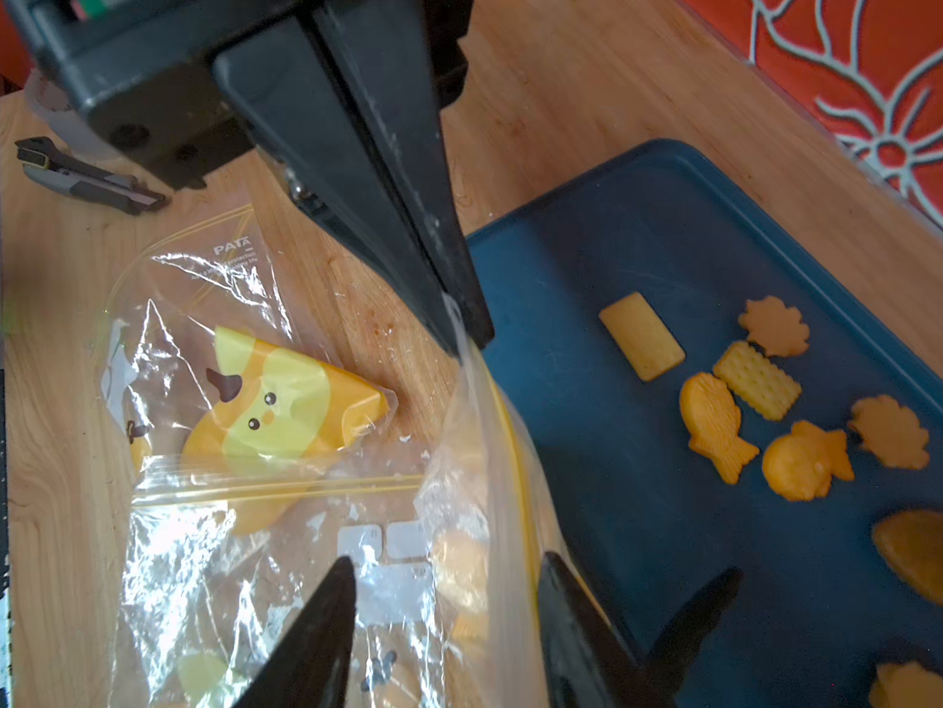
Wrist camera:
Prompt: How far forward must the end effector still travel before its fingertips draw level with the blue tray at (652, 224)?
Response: 28.0 cm

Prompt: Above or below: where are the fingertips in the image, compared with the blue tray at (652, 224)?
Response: below

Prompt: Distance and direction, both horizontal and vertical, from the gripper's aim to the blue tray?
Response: right by 16.5 cm / up by 2.0 cm

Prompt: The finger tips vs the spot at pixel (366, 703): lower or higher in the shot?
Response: higher

